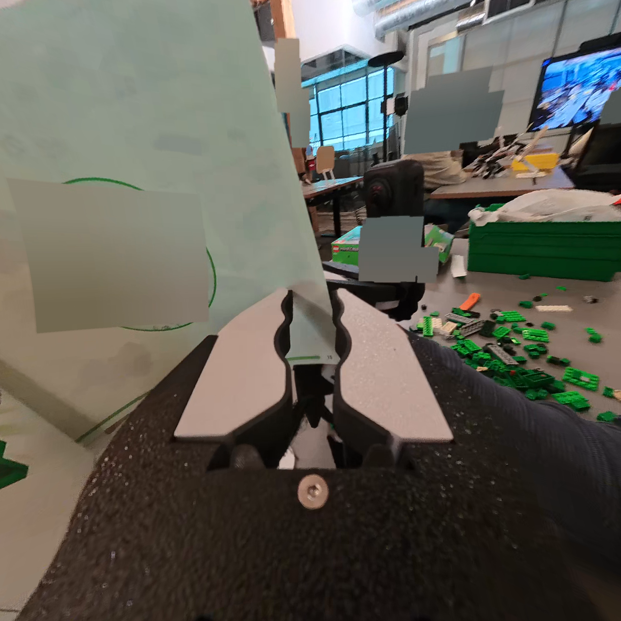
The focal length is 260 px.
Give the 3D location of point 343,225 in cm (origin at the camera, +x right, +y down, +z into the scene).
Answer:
(55.0, -139.5, 428.1)

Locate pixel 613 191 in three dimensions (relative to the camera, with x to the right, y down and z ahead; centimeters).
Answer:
(283.5, -111.4, 244.1)

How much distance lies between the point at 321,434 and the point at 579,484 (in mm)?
235

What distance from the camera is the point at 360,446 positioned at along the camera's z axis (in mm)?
73

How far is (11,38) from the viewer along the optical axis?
0.087 metres

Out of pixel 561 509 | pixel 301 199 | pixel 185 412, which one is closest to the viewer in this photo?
pixel 185 412

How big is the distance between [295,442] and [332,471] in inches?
12.20

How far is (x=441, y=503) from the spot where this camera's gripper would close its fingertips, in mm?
108

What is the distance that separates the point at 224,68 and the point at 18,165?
3.67 inches

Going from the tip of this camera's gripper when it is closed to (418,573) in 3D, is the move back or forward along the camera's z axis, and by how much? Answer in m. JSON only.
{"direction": "back", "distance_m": 0.104}

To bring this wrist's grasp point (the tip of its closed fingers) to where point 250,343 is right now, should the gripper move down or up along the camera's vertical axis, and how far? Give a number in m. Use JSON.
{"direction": "down", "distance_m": 0.020}

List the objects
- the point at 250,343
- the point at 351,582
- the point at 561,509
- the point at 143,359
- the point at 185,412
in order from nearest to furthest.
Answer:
the point at 351,582
the point at 185,412
the point at 250,343
the point at 143,359
the point at 561,509

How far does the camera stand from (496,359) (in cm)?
40.4

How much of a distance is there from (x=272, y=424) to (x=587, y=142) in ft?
12.537

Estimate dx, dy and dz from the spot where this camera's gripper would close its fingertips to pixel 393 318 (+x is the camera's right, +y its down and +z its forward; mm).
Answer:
(74, 16, 89)

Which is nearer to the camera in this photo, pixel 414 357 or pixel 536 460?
pixel 414 357

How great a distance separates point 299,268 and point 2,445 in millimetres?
141

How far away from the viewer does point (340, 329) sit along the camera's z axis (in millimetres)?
100

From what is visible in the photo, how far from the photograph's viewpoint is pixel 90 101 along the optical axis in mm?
97

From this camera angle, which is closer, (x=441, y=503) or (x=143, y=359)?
(x=441, y=503)

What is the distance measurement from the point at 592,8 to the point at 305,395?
8.194 m

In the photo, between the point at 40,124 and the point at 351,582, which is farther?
the point at 40,124

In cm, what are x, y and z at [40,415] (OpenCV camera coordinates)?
(-14.2, 5.5, 13.7)

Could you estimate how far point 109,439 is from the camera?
155mm

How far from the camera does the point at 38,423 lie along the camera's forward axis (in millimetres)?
122

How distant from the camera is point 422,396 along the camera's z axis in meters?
0.073

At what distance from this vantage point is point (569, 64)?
3989 millimetres
